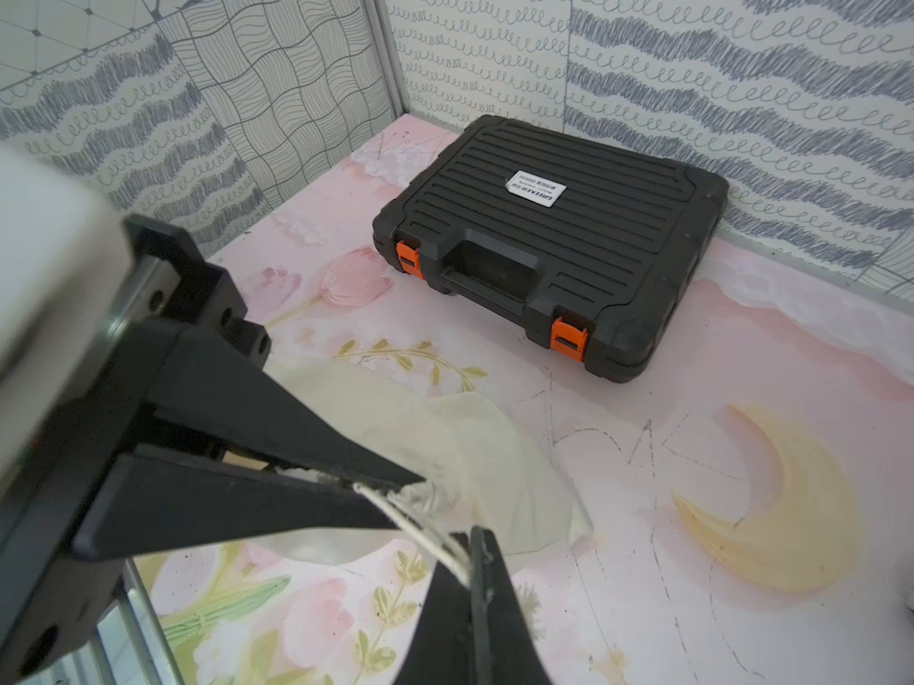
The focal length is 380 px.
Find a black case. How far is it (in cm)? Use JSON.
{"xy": [582, 269], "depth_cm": 40.9}
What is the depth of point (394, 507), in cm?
11.2
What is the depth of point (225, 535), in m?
0.090
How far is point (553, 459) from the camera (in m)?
0.386
